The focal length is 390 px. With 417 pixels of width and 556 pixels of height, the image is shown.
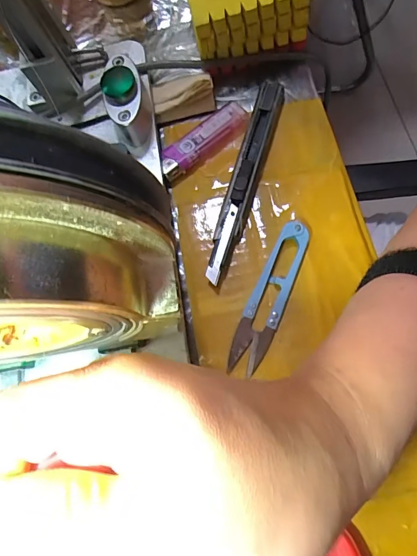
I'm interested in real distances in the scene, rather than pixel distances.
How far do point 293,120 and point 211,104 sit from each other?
64mm

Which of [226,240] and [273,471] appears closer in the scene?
[273,471]

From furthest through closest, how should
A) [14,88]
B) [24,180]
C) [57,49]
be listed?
[14,88], [57,49], [24,180]

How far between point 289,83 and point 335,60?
3.240ft

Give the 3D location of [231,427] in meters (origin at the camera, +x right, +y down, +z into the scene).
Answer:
(0.007, 0.043, 0.115)

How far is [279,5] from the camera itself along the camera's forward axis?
0.869ft

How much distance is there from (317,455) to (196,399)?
41 mm

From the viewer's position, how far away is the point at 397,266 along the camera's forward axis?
0.628ft

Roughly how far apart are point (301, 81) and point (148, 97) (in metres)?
0.120

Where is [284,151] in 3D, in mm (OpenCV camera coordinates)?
(57, -93, 285)

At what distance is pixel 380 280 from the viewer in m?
0.190

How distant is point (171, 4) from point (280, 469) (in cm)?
38.0

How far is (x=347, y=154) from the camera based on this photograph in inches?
52.96

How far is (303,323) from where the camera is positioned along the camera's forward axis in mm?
248

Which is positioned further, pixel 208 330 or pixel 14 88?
pixel 14 88

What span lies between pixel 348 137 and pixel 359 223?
3.934 ft

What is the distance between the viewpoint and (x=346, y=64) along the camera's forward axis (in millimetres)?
1129

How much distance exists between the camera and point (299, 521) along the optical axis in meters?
0.110

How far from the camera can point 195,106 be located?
29.8cm

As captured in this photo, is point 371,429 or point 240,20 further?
point 240,20

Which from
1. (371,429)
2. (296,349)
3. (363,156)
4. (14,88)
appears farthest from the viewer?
(363,156)

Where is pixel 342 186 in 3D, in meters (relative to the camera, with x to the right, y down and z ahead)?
(0.094, -0.064, 0.272)

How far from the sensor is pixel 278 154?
28.5 cm
